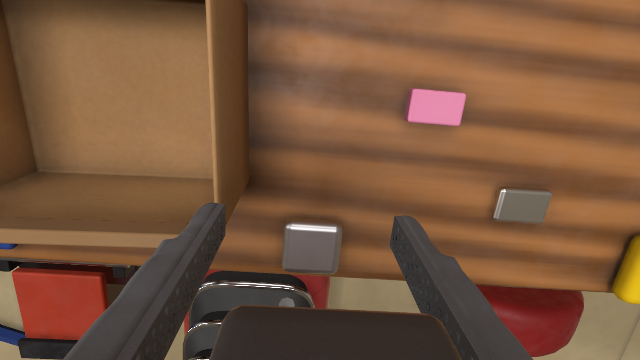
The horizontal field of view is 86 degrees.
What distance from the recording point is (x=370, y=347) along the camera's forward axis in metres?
0.042

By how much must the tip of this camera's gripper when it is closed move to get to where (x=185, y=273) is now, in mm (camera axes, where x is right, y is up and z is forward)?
(-38, -8, -58)

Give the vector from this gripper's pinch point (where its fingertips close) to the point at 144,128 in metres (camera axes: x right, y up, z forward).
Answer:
(-0.156, 0.069, 0.146)

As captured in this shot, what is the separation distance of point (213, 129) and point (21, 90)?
0.745 ft

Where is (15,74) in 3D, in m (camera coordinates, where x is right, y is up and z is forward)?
(-0.261, 0.090, 0.292)

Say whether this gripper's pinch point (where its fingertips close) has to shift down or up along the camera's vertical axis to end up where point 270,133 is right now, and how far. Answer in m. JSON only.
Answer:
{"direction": "up", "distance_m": 0.066}

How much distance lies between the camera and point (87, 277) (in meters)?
1.027

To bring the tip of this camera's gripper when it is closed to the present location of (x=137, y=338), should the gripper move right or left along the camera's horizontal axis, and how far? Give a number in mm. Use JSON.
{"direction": "left", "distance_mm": 38}

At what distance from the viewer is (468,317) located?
0.321 feet

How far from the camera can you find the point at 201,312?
932mm

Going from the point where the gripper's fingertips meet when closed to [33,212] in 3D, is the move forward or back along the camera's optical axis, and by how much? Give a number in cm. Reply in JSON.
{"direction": "forward", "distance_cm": 7.3}

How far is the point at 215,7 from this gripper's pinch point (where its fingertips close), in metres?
0.130

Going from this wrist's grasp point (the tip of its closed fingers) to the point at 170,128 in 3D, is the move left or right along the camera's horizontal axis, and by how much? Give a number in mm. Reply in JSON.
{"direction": "left", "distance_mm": 133}

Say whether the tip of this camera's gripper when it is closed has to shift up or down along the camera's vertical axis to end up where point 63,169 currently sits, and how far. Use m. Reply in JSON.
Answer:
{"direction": "up", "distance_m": 0.032}

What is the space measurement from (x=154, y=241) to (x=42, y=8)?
0.762 feet

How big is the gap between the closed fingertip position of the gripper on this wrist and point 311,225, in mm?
171

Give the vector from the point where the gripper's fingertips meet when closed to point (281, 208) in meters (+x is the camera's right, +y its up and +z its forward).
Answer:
(-0.034, -0.007, 0.179)

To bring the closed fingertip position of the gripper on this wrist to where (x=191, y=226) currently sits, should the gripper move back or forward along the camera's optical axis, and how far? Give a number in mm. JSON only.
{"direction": "back", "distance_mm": 30}

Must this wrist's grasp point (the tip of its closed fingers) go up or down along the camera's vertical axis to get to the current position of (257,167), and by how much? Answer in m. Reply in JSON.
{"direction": "up", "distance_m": 0.034}

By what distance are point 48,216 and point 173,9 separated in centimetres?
18.6
